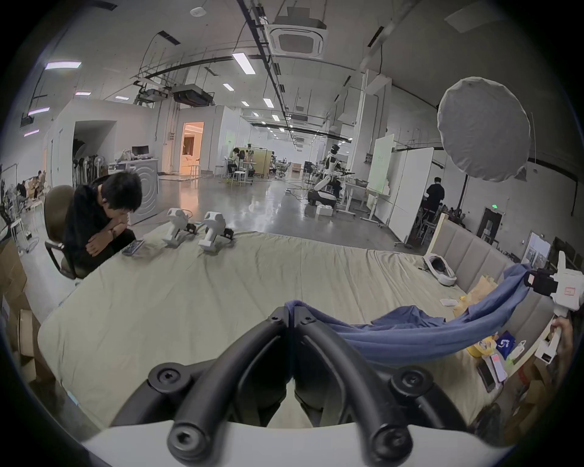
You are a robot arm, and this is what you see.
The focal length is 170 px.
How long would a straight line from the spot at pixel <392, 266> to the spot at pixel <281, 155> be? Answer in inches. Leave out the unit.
263.9
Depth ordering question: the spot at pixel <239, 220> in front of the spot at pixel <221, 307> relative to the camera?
No
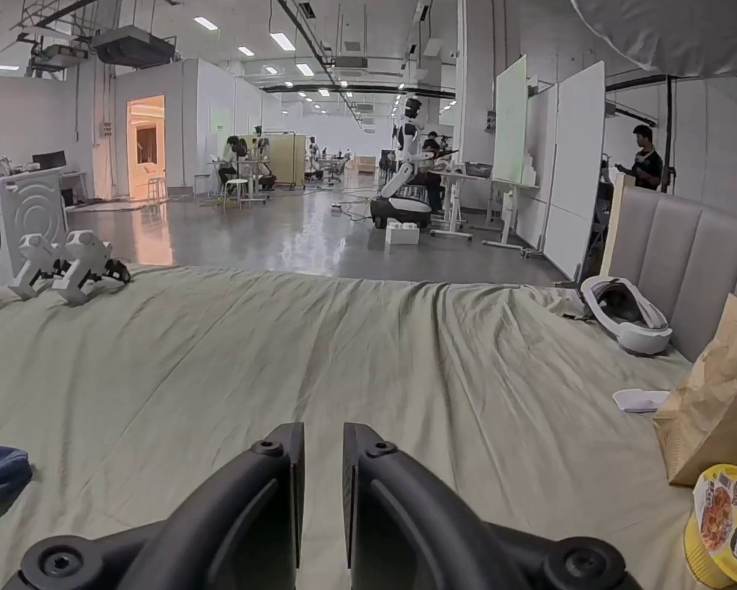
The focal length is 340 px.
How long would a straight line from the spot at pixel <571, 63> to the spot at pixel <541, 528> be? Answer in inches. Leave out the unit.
310.4
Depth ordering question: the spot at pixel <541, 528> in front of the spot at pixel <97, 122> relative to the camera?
Yes
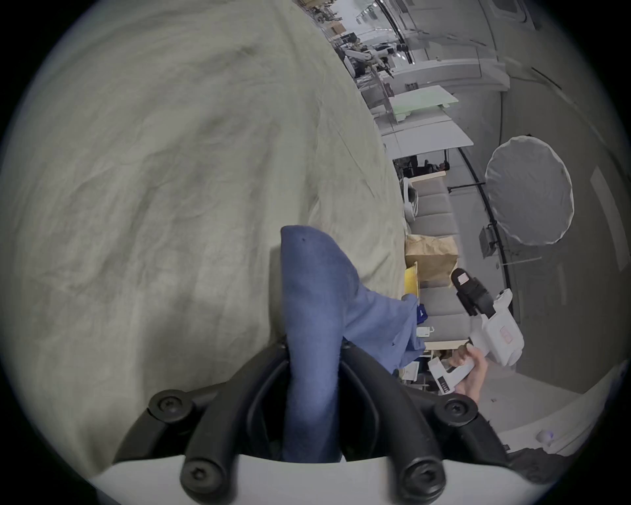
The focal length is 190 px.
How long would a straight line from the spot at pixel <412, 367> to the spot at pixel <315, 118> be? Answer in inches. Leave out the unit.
96.2
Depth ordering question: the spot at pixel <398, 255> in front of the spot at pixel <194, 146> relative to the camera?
No
